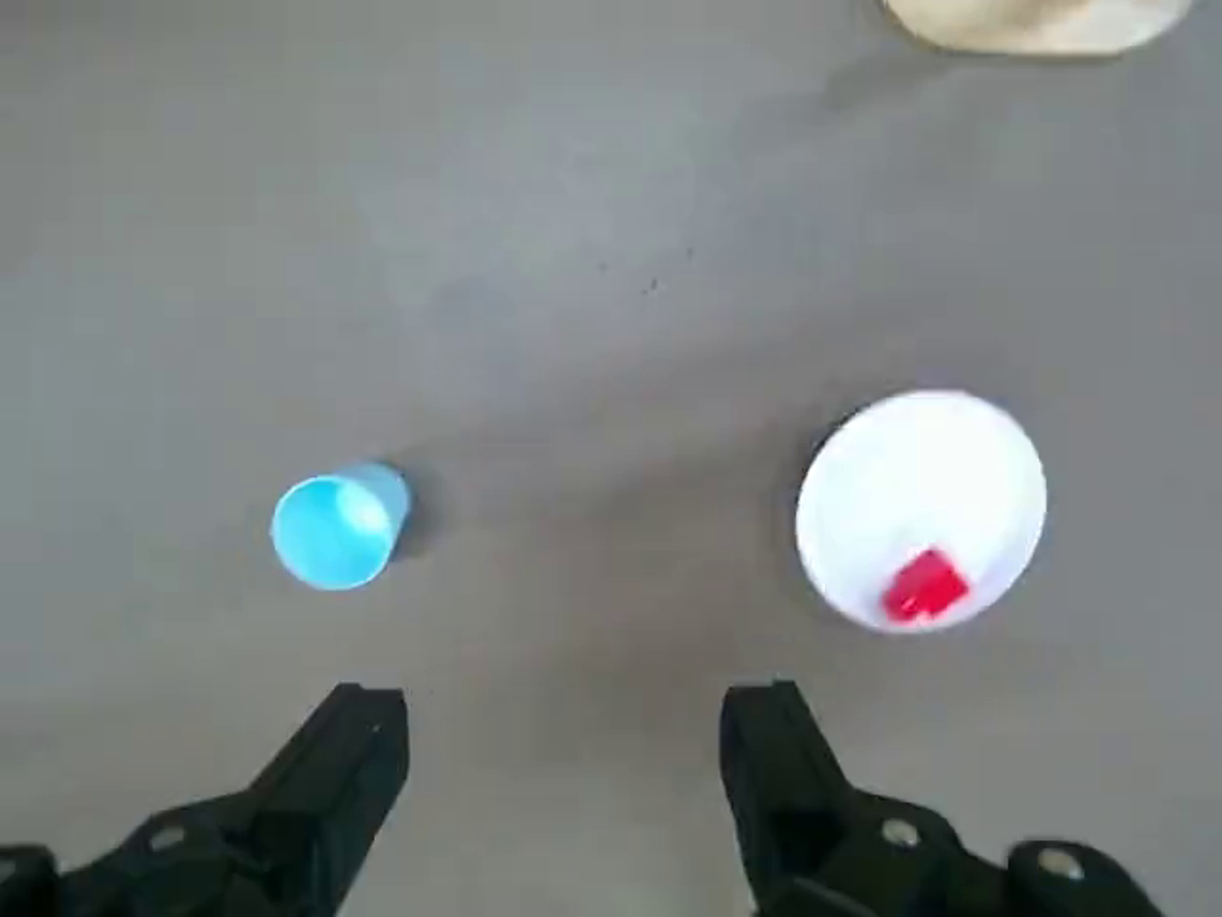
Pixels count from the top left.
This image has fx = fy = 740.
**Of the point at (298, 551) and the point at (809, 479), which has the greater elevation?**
point at (298, 551)

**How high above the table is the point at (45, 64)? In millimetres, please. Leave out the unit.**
0

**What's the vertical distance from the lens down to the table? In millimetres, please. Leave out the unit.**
532

